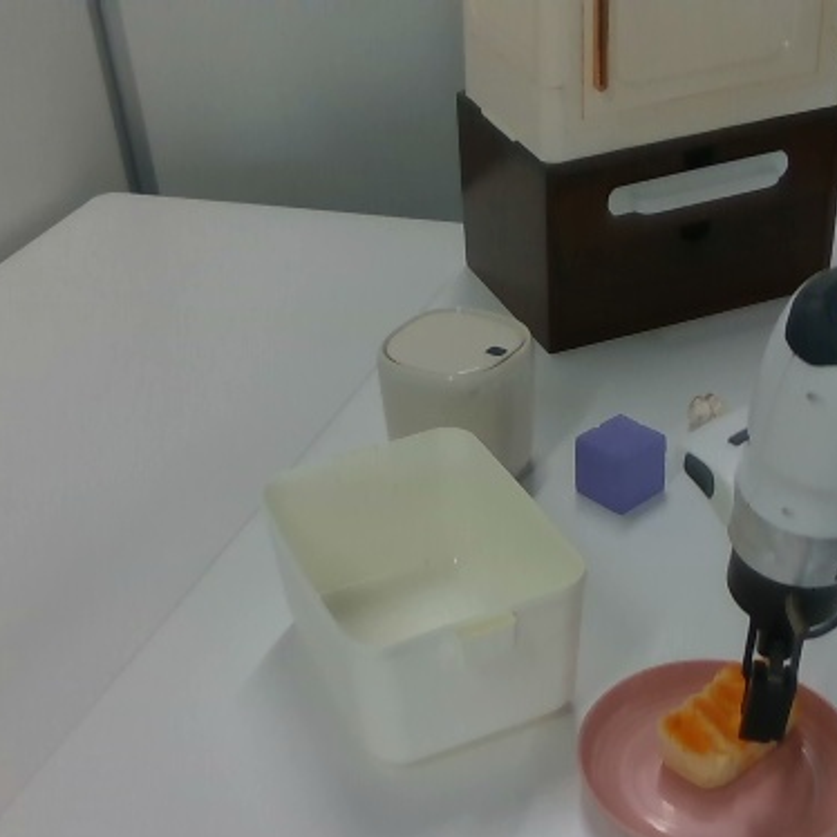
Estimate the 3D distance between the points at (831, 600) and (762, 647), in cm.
5.6
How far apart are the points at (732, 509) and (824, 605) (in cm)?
8.6
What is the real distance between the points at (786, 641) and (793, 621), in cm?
2.1
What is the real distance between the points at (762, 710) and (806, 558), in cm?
12.8
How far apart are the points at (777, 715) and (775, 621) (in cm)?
6.3
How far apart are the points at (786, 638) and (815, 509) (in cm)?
13.2
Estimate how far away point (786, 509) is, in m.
0.745
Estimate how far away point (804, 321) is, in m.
0.678
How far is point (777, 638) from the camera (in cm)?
84.4
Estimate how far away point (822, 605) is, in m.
0.817
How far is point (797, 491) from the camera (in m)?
0.730
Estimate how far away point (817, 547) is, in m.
0.756
